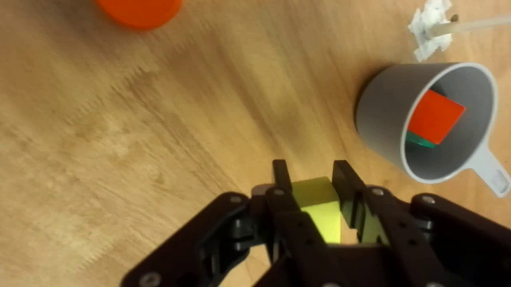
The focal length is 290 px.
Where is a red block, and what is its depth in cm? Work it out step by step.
Location: (439, 112)
Opposite edges: (423, 138), (446, 97)
Span in pixels = √((446 - 423)² + (138 - 97)²) = 47 px
True span ≈ 2.9 cm
Depth = focal length · true span / span in pixels = 290 · 2.9 / 47 = 17.9 cm
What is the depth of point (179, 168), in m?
0.202
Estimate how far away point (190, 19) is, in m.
0.173
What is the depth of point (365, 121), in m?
0.226
